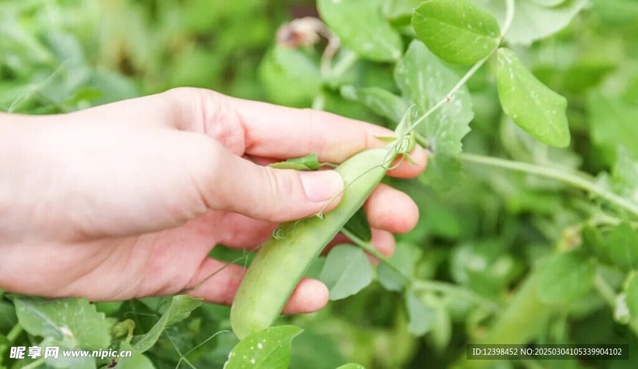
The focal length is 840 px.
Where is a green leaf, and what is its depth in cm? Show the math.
Pixel: (431, 91)
Edges: (409, 45), (459, 152)
Span in the image = √((459 - 409)² + (152 - 45)²) = 118 px
True span ≈ 4.2 cm
Distance = focal length · true span / span in the image = 840 · 4.2 / 118 = 29.9 cm
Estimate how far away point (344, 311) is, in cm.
44.0
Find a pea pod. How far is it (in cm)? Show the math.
Pixel: (301, 246)
Edges: (232, 326), (389, 145)
Span in the image = √((389 - 232)² + (326 - 145)²) = 240 px
True span ≈ 8.0 cm
Distance = focal length · true span / span in the image = 840 · 8.0 / 240 = 28.0 cm
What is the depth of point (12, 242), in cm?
26.4
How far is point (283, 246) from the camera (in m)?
0.283
